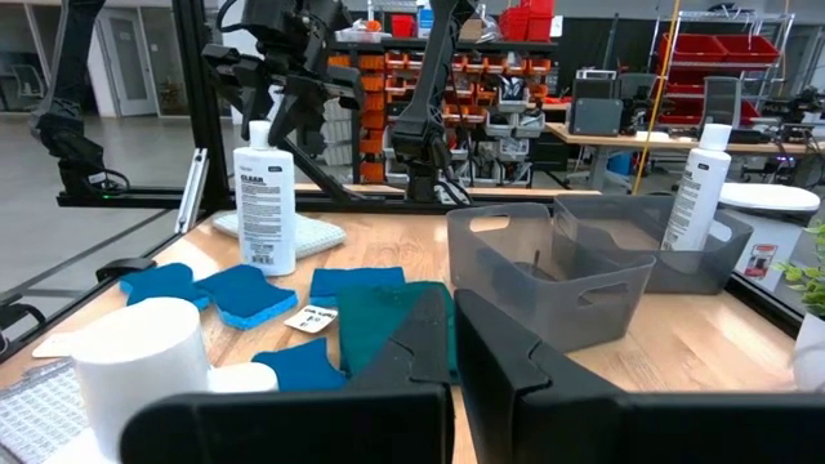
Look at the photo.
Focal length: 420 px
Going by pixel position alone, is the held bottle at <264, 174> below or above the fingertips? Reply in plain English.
In the camera image, the held bottle at <264, 174> is above the fingertips.
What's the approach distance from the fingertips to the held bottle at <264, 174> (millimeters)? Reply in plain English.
To be level with the held bottle at <264, 174>, the gripper must still advance 342mm.
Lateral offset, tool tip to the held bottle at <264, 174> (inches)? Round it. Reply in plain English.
Measured sideways from the fingers, the position of the held bottle at <264, 174> is 7in to the left.
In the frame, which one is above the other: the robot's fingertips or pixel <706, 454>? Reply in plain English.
The robot's fingertips appear above pixel <706, 454> in the frame.
